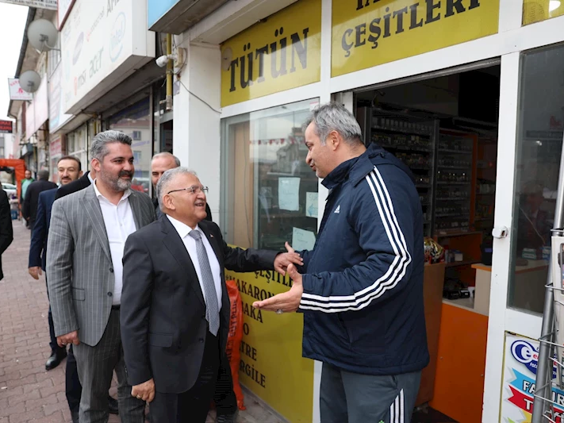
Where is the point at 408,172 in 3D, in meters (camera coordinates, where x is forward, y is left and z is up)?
(2.03, -0.59, 0.18)

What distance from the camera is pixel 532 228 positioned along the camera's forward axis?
1920 mm

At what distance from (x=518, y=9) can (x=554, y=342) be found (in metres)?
1.40

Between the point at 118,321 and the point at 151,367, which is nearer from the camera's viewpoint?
the point at 151,367

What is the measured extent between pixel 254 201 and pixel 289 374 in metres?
1.57

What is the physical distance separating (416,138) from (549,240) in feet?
11.3

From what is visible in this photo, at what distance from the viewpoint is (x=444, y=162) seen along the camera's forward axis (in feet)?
18.5

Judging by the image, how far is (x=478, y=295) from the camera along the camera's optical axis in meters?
3.42

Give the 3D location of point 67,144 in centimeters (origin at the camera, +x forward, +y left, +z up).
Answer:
(1484, 752, 236)

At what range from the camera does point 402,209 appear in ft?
5.92

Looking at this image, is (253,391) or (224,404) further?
(253,391)

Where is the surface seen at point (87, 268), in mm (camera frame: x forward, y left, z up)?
(2626, 1201, -353)

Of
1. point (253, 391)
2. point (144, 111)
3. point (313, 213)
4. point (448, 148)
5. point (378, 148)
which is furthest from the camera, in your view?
point (144, 111)

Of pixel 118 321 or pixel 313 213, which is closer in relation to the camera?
pixel 118 321

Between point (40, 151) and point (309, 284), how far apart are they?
24.9 metres

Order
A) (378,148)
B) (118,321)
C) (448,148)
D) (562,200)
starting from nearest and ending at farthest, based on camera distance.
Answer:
(562,200), (378,148), (118,321), (448,148)

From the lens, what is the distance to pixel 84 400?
2.72m

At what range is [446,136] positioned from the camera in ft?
18.6

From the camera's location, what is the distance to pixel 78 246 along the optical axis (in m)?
2.63

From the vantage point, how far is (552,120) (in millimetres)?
1828

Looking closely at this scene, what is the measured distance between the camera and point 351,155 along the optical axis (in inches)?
81.7

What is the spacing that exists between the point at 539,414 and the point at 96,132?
32.5ft

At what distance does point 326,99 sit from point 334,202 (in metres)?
1.19
